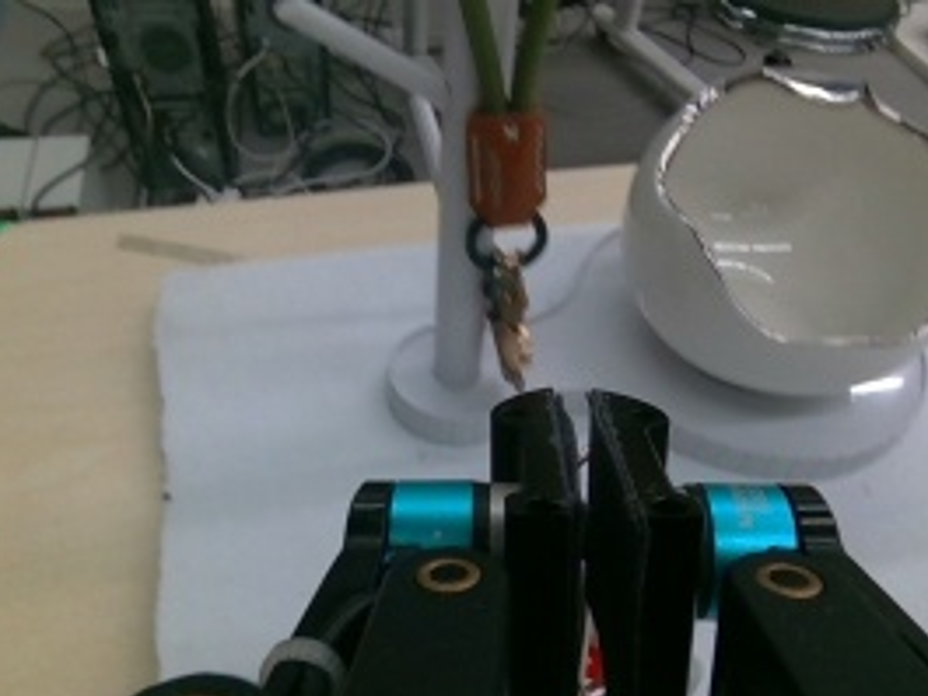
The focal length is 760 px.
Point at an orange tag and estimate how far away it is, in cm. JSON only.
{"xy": [509, 134], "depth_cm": 21.6}
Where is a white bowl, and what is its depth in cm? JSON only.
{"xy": [803, 239], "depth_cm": 35.2}
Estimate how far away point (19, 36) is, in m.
1.785
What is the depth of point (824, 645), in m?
0.061
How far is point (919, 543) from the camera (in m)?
0.306
